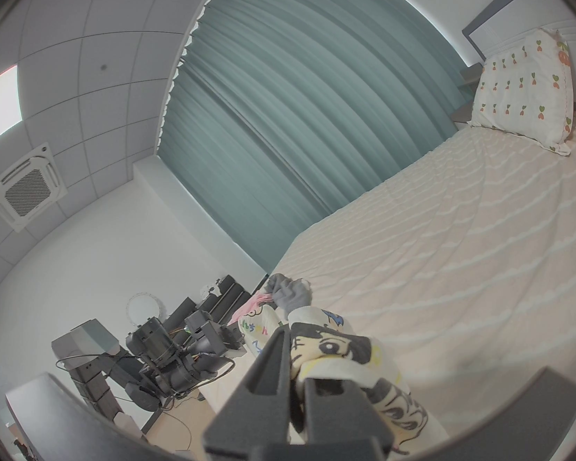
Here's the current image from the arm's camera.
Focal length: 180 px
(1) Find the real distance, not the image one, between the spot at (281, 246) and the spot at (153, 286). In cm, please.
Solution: ~193.4 centimeters
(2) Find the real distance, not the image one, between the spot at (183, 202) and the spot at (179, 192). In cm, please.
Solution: ~19.2 centimeters
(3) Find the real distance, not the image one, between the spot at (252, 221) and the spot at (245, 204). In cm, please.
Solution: ~25.5 centimeters
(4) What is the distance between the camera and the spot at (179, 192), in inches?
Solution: That's 101.3 inches.
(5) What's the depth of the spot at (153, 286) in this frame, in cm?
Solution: It's roughly 212.8 centimeters from the lens.
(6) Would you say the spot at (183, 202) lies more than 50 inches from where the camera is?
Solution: yes
